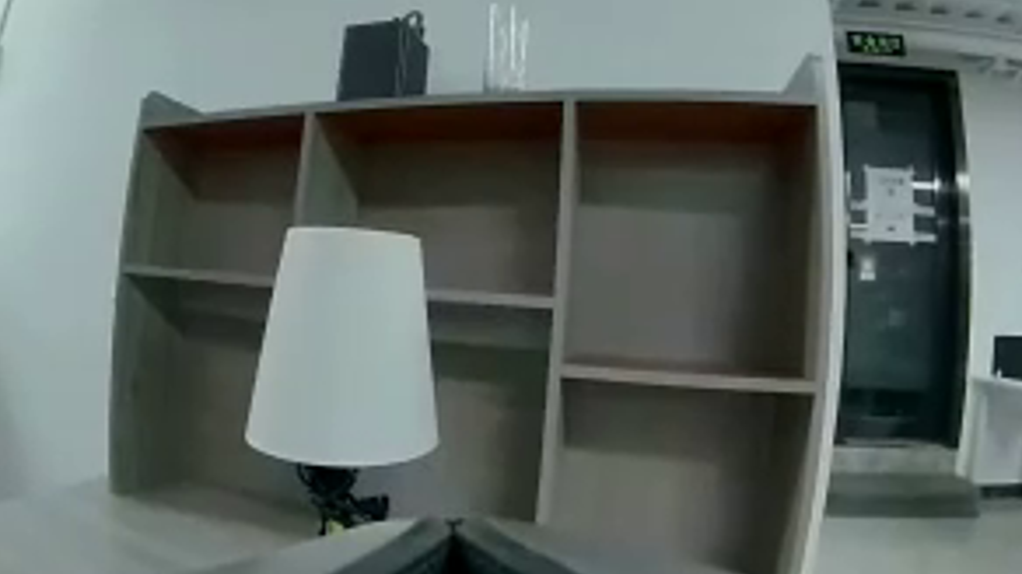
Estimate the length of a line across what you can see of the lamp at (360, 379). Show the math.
Actual size: about 12.9 cm
Edge pixels: (257, 379), (432, 379)
Apparent size = 432 - 257 = 175 px
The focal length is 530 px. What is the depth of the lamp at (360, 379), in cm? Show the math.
Depth = focal length * actual size / apparent size = 530 * 12.9 / 175 = 39.1 cm
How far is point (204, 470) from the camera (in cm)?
74.9
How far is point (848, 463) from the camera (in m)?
2.409
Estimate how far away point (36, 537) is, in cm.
49.0
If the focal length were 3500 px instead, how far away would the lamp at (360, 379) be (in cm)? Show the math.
Depth = focal length * actual size / apparent size = 3500 * 12.9 / 175 = 258.0 cm
